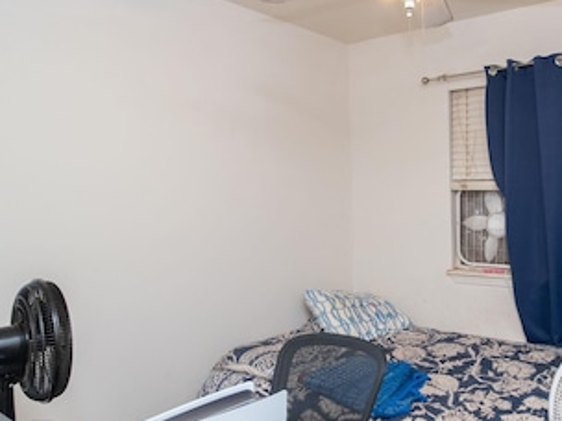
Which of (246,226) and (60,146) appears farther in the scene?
(246,226)

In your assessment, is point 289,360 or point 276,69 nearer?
point 289,360

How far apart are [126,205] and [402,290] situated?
6.34 ft

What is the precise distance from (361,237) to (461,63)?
4.75 ft

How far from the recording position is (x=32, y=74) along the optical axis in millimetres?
2542

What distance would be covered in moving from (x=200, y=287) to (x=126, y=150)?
83cm

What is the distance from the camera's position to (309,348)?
74.4 inches

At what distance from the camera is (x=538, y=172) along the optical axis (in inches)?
117

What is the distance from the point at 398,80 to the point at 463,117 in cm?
58

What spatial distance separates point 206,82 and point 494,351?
7.35 ft

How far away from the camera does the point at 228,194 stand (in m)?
3.25

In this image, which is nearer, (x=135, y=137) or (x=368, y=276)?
(x=135, y=137)

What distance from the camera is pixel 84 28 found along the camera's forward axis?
269cm

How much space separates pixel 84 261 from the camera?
8.82 feet

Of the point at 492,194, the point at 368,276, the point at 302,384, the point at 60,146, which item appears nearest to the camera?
the point at 302,384

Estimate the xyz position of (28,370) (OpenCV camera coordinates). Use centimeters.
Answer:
(-63, 41, 158)

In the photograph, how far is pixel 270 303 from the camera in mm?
3448

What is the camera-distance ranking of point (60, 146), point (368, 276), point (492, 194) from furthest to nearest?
point (368, 276) > point (492, 194) > point (60, 146)

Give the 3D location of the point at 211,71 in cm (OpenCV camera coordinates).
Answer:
(-36, -79, 317)

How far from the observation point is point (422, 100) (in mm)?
3599

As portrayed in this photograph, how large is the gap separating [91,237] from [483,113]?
237cm

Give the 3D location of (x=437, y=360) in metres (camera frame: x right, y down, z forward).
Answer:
(0.87, 0.83, 2.86)

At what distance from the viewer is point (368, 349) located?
174 centimetres
